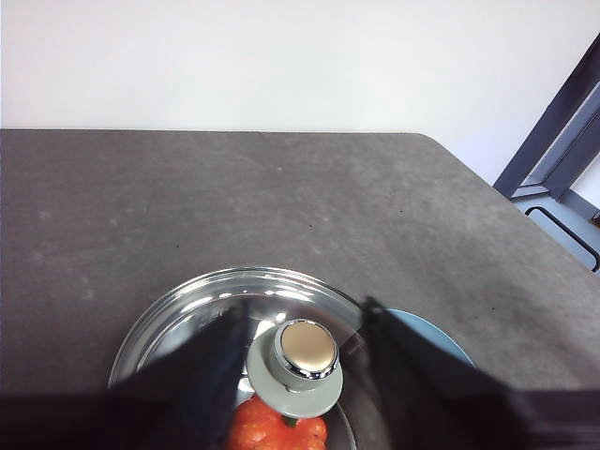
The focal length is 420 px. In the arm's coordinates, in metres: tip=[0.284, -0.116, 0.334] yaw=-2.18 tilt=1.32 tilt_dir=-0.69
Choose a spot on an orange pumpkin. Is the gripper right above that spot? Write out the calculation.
Orange pumpkin: at (272, 427)
Where the gripper would land: below the picture
Gap right in the picture ~ 0.038 m
Gap up in the picture ~ 0.083 m
Picture right, in the arm's axes = (cos(yaw), sin(yaw)) = (cos(-2.18), sin(-2.18)) = (-0.572, -0.820)
Picture up, in the arm's axes = (-sin(yaw), cos(yaw)) = (0.820, -0.572)
Move = gap right * picture right + gap up * picture up = 0.038 * (-0.572, -0.820) + 0.083 * (0.820, -0.572) = (0.046, -0.079) m
Goal = tip + move = (0.284, -0.116) + (0.046, -0.079) = (0.330, -0.195) m
Distance to move = sqrt(0.046**2 + (-0.079)**2) = 0.091 m
Lined up (within 0.02 m)? 0.091 >= 0.02, so no
